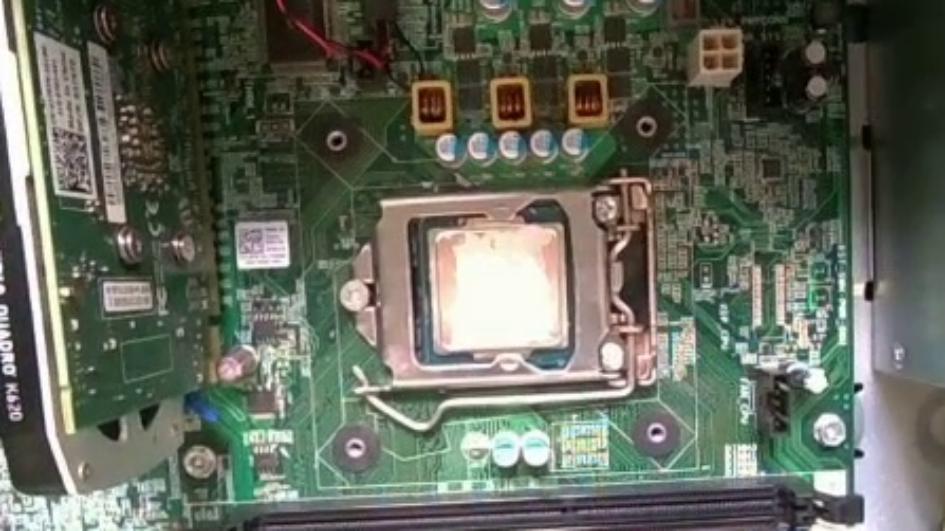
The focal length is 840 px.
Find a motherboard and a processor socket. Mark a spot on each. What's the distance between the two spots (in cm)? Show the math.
Motherboard: at (402, 170), depth ~ 20.2 cm
Processor socket: at (519, 297), depth ~ 20.1 cm
Gap across the image ~ 4.2 cm
Depth gap = 20.2 - 20.1 = 0.1 cm
Straight-line distance = sqrt(gap across the image**2 + depth gap**2) = sqrt(4.2**2 + 0.1**2) = 4.2 cm
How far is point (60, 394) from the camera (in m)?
0.136
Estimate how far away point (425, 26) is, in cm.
20.0
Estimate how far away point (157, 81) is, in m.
0.174
